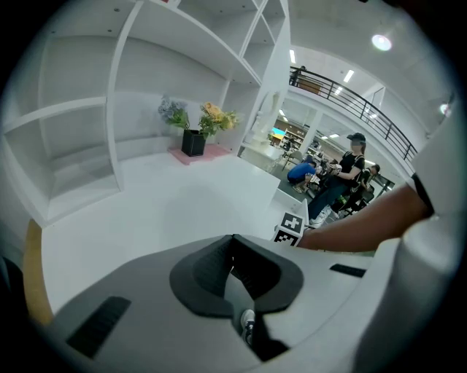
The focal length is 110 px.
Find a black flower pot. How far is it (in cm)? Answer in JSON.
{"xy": [193, 141], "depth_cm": 49.9}
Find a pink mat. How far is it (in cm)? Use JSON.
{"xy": [209, 154], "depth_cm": 65.6}
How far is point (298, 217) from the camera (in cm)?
26.3
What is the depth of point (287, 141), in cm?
387.6
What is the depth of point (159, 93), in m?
0.359
